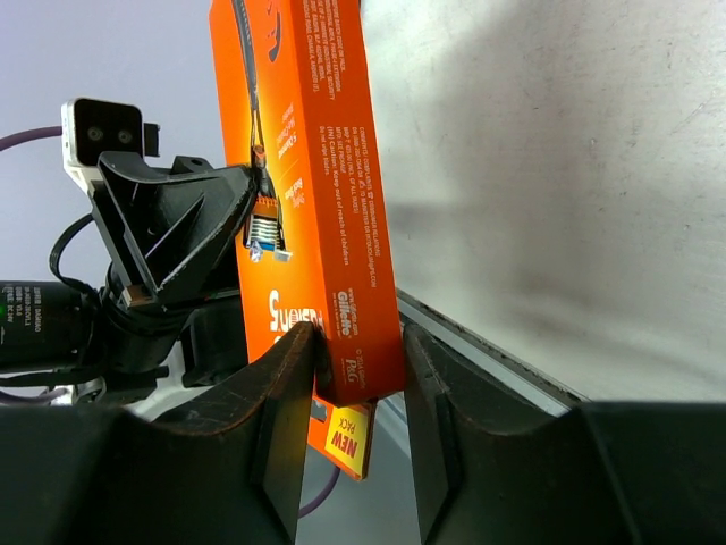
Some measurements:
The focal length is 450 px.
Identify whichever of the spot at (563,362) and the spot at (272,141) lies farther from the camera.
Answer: The spot at (563,362), I'd say.
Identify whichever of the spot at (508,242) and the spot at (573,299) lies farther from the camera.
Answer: The spot at (508,242), I'd say.
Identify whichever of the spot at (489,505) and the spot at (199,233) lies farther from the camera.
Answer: The spot at (199,233), I'd say.
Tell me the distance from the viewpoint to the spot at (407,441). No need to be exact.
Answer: Somewhere near 336 mm.
